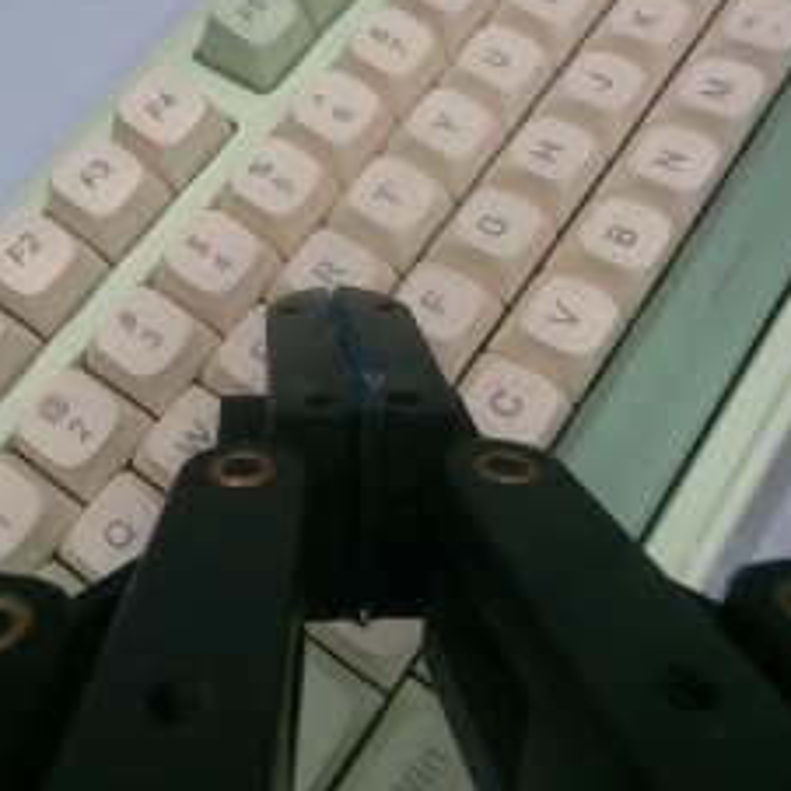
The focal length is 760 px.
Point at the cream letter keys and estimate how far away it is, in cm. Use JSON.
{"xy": [456, 246], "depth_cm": 13.3}
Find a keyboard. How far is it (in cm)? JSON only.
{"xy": [771, 299], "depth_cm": 12.7}
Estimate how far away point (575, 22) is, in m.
0.150
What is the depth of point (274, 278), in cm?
13.6
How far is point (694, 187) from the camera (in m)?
0.131
